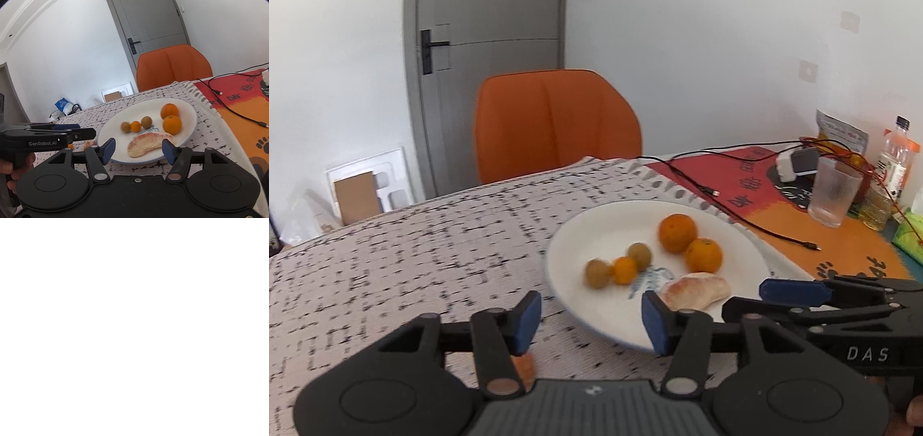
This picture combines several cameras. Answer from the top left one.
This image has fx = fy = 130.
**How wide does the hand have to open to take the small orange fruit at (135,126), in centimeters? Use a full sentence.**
The true width of the small orange fruit at (135,126) is 2.4 centimeters.

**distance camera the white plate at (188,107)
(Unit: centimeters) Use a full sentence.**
The distance from the camera to the white plate at (188,107) is 24.1 centimeters.

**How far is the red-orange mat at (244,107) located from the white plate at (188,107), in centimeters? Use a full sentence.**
The direct distance between the red-orange mat at (244,107) and the white plate at (188,107) works out to 16.0 centimeters.

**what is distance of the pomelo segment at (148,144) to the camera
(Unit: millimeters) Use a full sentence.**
The camera is separated from the pomelo segment at (148,144) by 213 millimeters.

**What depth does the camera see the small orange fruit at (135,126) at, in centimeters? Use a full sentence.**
The distance between the lens and the small orange fruit at (135,126) is 26.9 centimeters.

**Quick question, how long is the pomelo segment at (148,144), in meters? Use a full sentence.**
Along its longest axis, the pomelo segment at (148,144) measures 0.080 meters.

